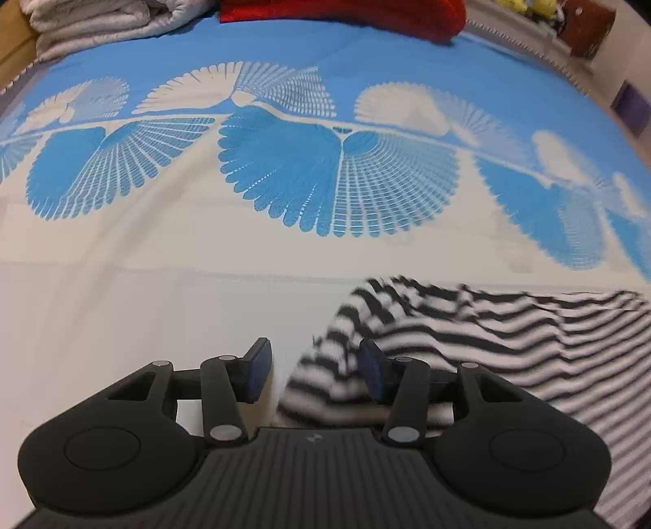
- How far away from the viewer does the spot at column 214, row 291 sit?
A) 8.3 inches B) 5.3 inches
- A) 8.3 inches
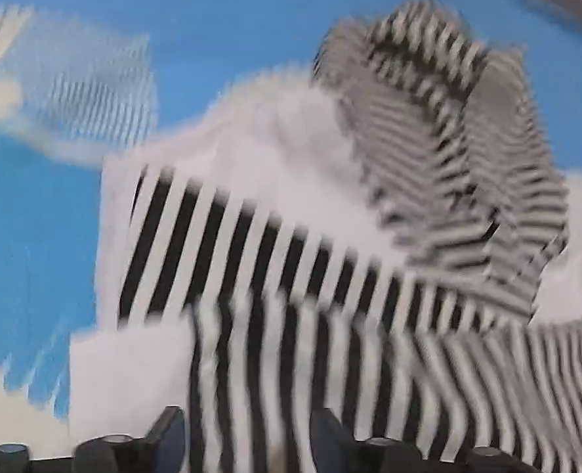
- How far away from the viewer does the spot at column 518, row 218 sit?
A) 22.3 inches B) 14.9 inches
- B) 14.9 inches
